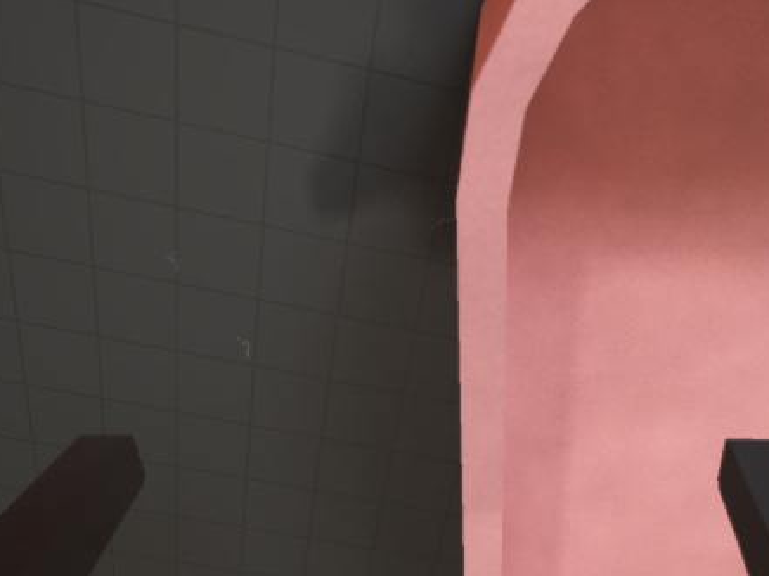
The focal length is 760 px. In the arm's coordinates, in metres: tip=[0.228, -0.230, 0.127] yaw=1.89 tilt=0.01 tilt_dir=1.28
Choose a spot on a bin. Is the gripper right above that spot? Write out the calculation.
Bin: at (742, 293)
Going straight down, the gripper lands at: (452, 250)
Offset right in the image ≈ 0.061 m
Offset up in the image ≈ -0.009 m
Image right, in the arm's axes = (cos(yaw), sin(yaw)) = (cos(1.89), sin(1.89)) = (-0.314, 0.949)
Image up, in the arm's axes = (-sin(yaw), cos(yaw)) = (-0.949, -0.314)
Move = offset right * image right + offset up * image up = 0.061 * (-0.314, 0.949) + (-0.009) * (-0.949, -0.314) = (-0.011, 0.061) m
Goal = tip + move = (0.228, -0.230) + (-0.011, 0.061) = (0.217, -0.169) m
Distance to move = sqrt((-0.011)^2 + 0.061^2) = 0.062 m
Lined up (within 0.02 m)? 0.062 >= 0.02, so no
